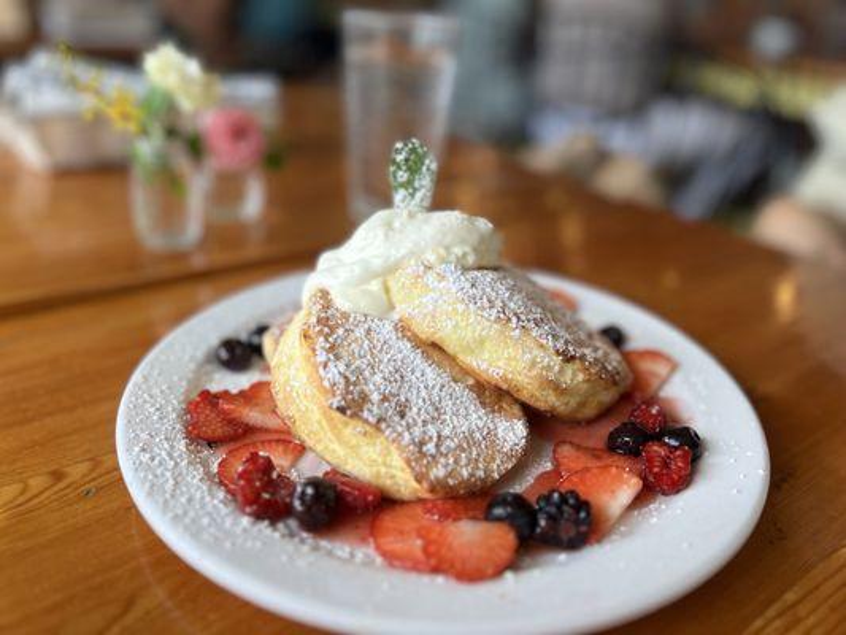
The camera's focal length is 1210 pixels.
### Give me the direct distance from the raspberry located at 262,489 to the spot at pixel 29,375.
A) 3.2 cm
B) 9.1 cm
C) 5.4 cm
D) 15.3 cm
D

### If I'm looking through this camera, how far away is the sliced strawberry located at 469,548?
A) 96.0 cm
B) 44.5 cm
B

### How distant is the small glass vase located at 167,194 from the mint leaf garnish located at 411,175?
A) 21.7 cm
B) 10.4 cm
A

